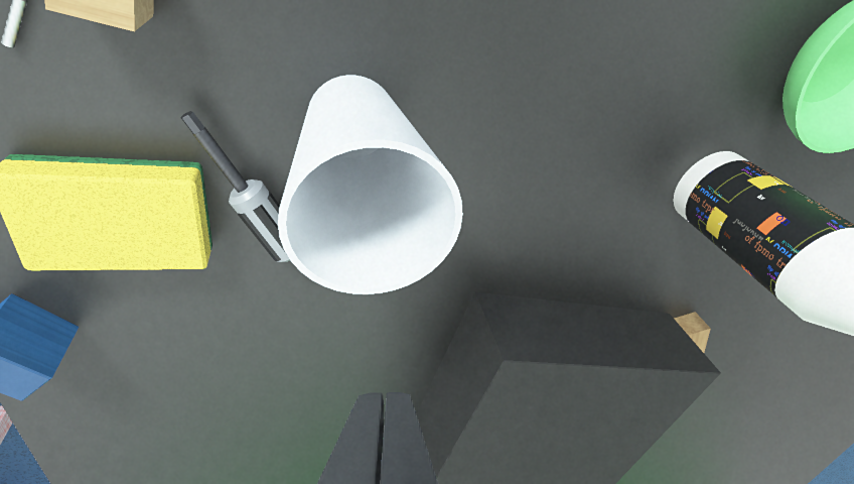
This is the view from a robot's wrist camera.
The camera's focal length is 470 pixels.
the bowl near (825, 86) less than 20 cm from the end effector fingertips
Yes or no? No
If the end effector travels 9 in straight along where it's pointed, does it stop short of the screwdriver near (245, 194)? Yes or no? No
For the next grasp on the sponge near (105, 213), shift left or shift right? Left, judging by the image.
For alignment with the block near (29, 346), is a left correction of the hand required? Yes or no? Yes
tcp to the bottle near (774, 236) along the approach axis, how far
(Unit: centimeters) 16.1 cm or so.
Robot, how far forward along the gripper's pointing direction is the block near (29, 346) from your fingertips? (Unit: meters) About 0.132 m.
